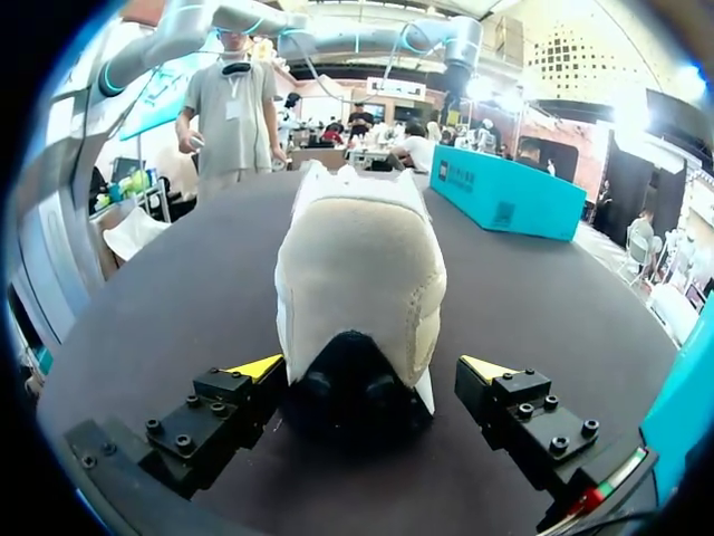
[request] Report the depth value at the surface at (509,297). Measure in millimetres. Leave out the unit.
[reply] 230
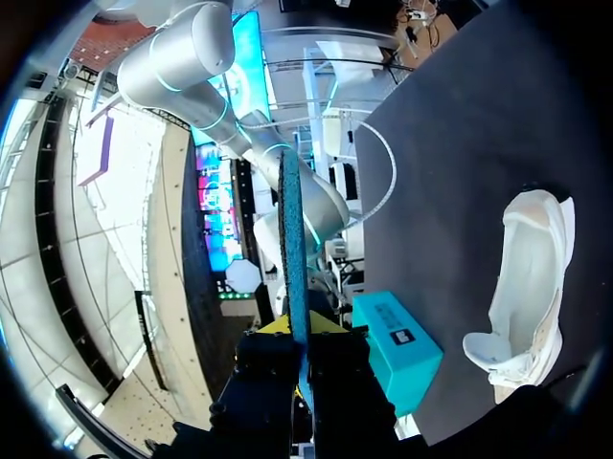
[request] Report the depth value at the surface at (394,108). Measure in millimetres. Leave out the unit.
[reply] 450
